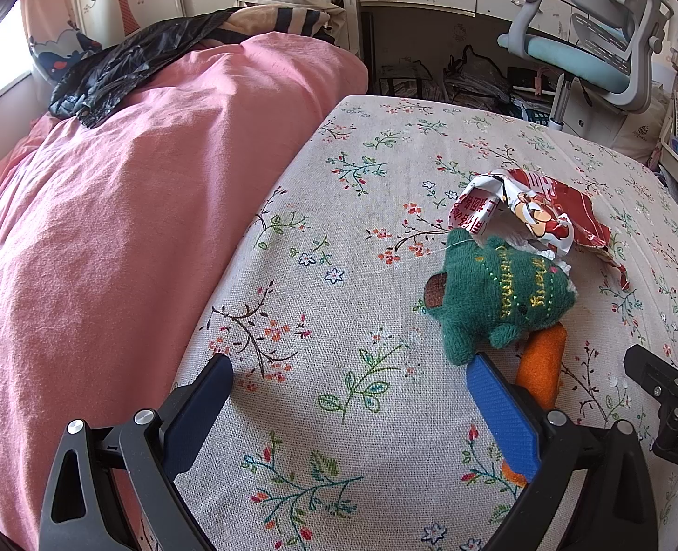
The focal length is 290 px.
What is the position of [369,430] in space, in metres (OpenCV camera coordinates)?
(0.011, 0.059, 0.098)

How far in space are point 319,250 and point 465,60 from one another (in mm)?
1494

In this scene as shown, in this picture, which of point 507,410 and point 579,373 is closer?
point 507,410

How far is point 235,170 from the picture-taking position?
0.607ft

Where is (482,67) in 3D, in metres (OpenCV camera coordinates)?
(0.717, -1.059, 1.040)

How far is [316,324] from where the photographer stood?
127mm

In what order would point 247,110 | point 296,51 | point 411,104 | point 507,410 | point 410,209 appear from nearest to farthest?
1. point 507,410
2. point 410,209
3. point 247,110
4. point 411,104
5. point 296,51

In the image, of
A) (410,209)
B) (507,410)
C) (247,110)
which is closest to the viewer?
(507,410)

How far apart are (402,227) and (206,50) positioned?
0.46m

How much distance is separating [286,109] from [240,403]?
0.27m

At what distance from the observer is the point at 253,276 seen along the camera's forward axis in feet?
0.47

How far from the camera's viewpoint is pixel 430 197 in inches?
7.00

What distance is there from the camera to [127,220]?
5.20 inches

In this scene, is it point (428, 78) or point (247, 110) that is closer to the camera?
point (247, 110)

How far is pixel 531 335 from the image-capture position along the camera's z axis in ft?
0.33

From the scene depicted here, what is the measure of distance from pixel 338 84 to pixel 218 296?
0.35 meters

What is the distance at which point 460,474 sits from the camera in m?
0.08

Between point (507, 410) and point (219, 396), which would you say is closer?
point (507, 410)

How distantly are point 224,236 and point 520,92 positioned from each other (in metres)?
1.56

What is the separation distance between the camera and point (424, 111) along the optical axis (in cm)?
26.5

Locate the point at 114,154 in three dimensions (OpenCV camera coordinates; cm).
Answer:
(-17.4, -9.4, 15.8)

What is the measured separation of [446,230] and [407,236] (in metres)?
0.03

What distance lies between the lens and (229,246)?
0.529 ft
